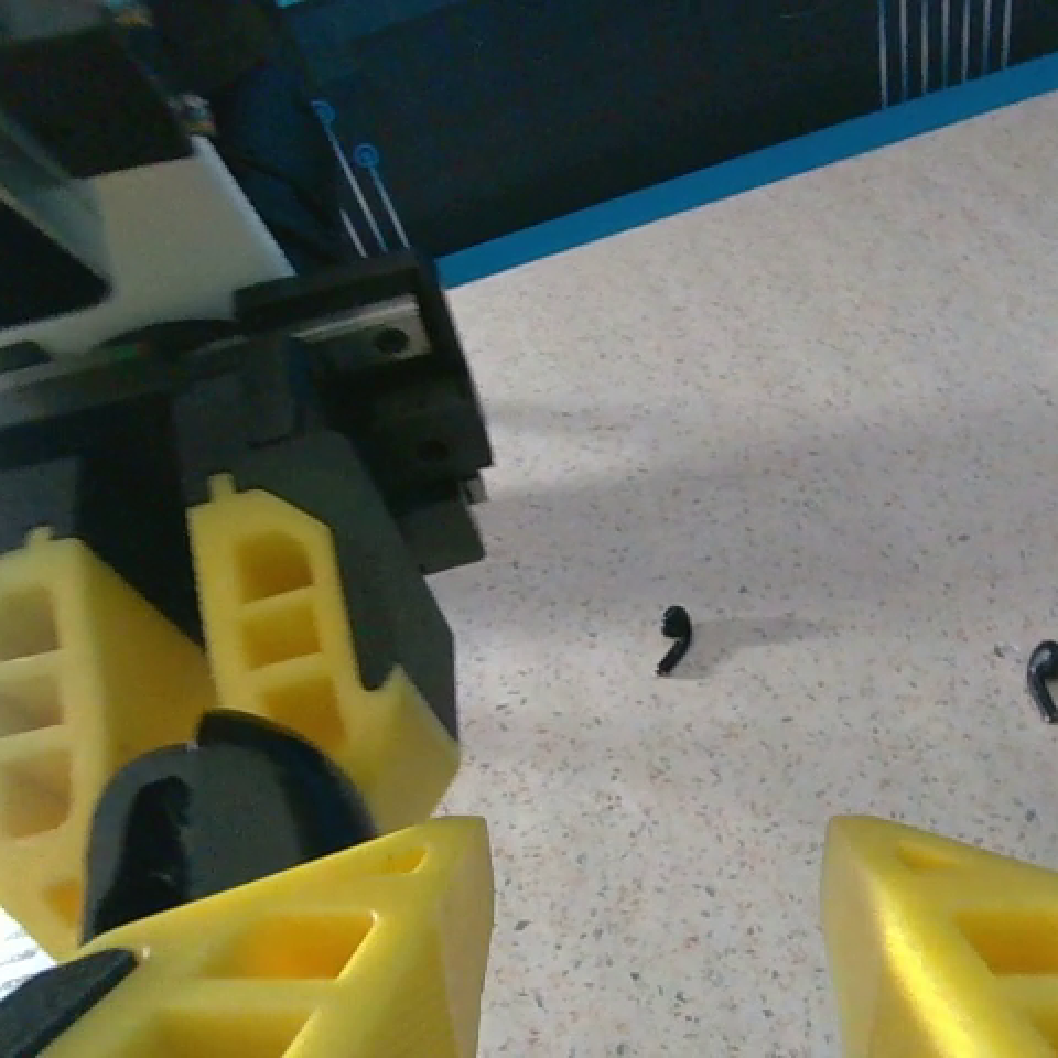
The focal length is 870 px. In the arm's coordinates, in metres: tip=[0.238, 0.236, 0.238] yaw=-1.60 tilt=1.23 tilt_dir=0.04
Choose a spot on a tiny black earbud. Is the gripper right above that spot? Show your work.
Tiny black earbud: at (675, 618)
Going straight down, the gripper lands: below the image
Error right in the image: about -0.030 m
Error up in the image: about 0.206 m
Image right, in the arm's axes = (cos(yaw), sin(yaw)) = (cos(-1.60), sin(-1.60)) = (-0.029, -1.000)
Image up, in the arm's axes = (-sin(yaw), cos(yaw)) = (1.000, -0.029)
Move = error right * image right + error up * image up = -0.030 * (-0.029, -1.000) + 0.206 * (1.000, -0.029) = (0.207, 0.024) m
New position = tip + move = (0.238, 0.236) + (0.207, 0.024) = (0.445, 0.260) m
Length of the move = sqrt(0.207^2 + 0.024^2) = 0.208 m
Lined up (within 0.02 m)? 0.208 >= 0.02, so no
